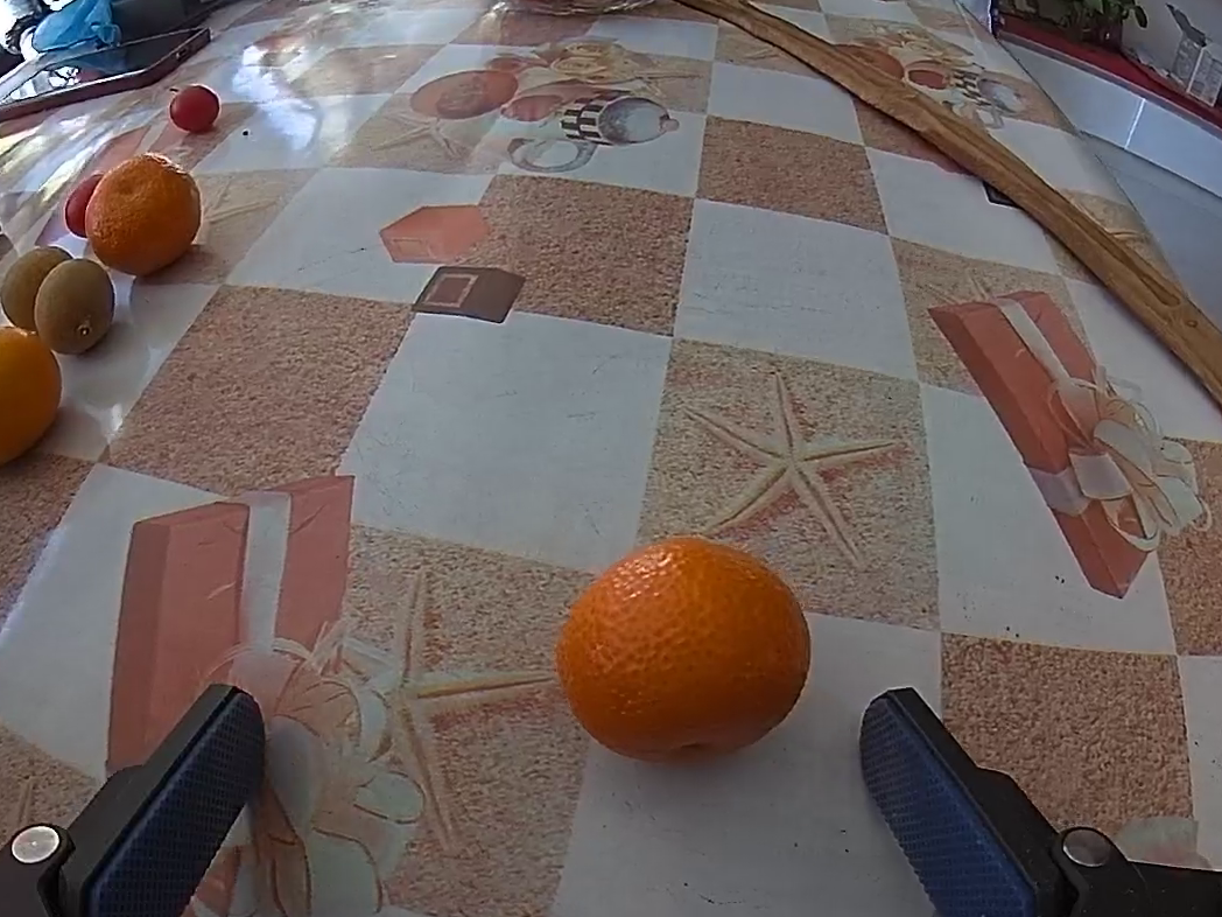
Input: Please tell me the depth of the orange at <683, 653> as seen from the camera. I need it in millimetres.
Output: Estimated at 88 mm.
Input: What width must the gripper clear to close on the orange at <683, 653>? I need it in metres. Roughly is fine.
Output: That'd be about 0.03 m.
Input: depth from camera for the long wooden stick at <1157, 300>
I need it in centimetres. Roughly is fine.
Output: 16 cm.
